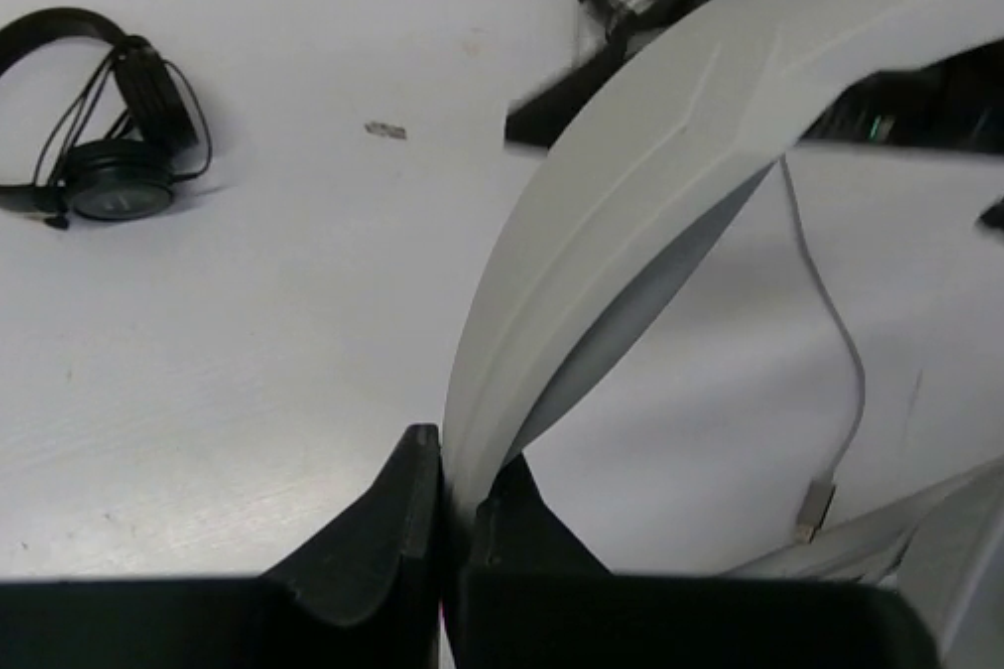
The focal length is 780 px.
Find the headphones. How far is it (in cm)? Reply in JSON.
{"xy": [118, 175], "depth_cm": 48.6}
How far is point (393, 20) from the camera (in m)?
0.60
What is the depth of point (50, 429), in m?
0.50
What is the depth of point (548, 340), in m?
0.10
